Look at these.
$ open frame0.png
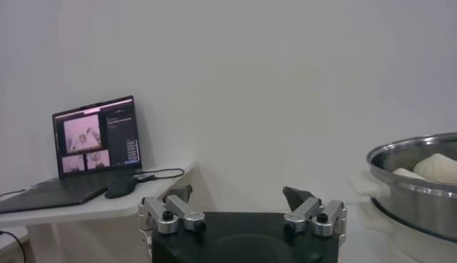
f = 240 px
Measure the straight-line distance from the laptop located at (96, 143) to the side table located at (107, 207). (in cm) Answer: The distance is about 42.6cm.
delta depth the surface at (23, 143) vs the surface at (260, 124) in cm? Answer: Around 23.0cm deeper.
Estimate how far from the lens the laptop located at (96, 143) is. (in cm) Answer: 83.3cm from the camera.
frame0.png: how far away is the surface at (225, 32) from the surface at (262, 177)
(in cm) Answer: Around 47.1cm, point to point.
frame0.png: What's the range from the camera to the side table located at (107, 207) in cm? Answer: Depth: 48.6cm.
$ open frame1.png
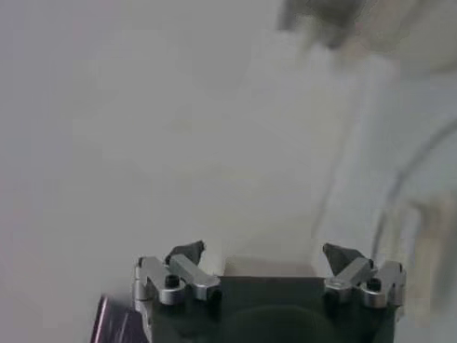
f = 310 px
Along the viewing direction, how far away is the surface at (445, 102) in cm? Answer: Depth: 37.0cm.
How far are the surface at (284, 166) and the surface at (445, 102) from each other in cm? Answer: approx 36.5cm
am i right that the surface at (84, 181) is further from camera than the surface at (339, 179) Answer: Yes
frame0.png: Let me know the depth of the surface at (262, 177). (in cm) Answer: Roughly 74.5cm.
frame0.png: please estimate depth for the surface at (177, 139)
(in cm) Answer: About 80.4cm from the camera.
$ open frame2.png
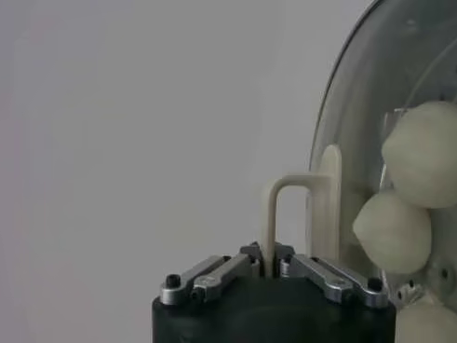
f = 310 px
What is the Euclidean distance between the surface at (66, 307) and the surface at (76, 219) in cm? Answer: About 14.0cm apart.
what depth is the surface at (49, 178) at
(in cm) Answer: It's roughly 51.3cm from the lens.
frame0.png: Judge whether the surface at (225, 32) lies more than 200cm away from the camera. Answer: No
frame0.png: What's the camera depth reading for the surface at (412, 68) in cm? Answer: It's 62.8cm away.
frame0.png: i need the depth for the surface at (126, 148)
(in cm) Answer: Close to 80.2cm.
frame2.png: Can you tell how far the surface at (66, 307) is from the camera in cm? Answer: I'd say 50.6cm.
